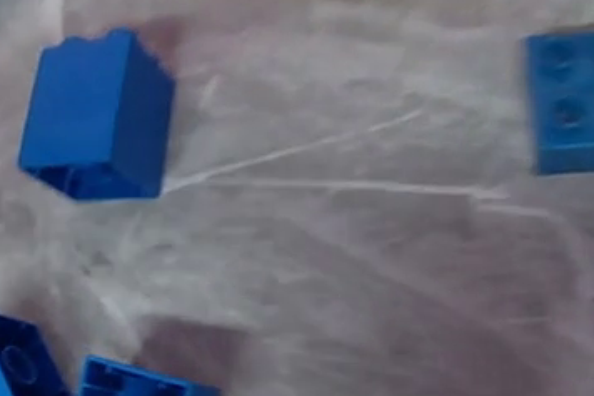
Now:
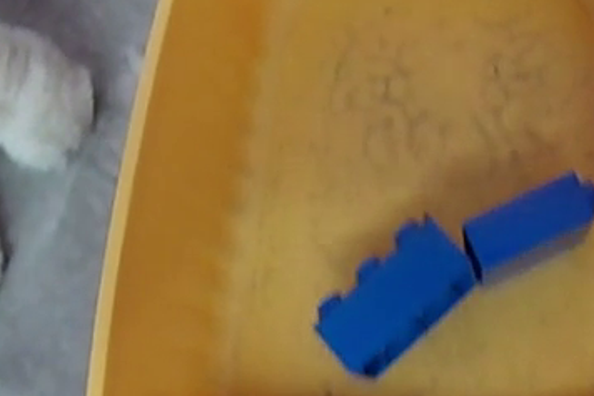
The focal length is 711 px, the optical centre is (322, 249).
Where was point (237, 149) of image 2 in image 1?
out of view
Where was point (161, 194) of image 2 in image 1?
out of view
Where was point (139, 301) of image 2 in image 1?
out of view
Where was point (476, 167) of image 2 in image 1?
out of view
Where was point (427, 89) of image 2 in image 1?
out of view
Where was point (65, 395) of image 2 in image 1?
out of view
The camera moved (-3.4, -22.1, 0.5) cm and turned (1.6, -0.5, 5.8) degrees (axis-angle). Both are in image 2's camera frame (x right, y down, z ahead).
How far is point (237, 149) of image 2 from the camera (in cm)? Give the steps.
Match in image 1: out of view, so can't triangulate
Estimated depth ≈ 25.6 cm
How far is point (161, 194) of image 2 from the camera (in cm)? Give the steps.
Match in image 1: out of view, so can't triangulate
Estimated depth ≈ 21.4 cm
